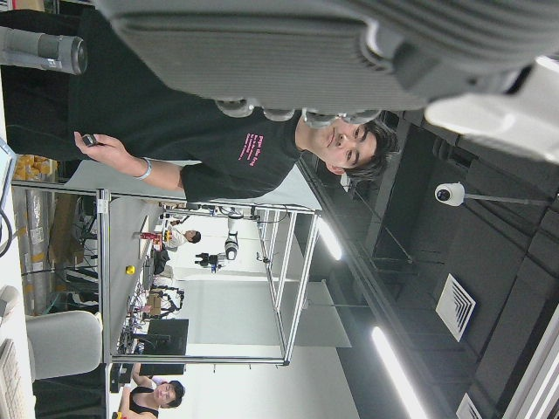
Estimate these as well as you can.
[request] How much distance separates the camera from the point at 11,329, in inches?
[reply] It's 37.3 inches away.
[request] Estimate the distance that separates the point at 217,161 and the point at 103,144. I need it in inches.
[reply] The distance is about 11.5 inches.
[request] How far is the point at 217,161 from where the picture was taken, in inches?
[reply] I'd estimate 44.4 inches.
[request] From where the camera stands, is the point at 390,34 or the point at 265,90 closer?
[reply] Pretty sure it's the point at 390,34.
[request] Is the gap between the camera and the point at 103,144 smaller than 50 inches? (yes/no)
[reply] Yes.
